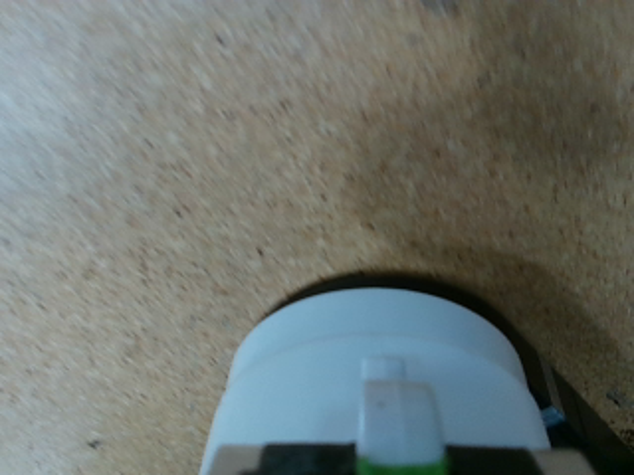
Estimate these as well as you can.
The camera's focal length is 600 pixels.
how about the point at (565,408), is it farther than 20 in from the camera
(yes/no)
No.

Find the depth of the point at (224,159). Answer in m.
0.201 m.

